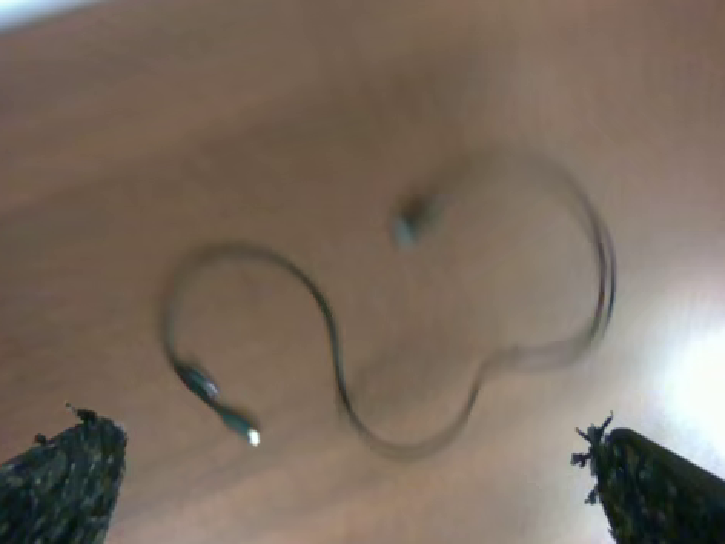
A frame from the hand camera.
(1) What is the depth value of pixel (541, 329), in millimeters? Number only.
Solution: 433
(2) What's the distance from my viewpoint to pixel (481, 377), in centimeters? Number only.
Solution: 42.6
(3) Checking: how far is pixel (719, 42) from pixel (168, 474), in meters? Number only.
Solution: 0.630
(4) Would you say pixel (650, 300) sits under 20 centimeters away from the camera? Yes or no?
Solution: No
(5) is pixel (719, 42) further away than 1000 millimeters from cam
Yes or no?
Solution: No
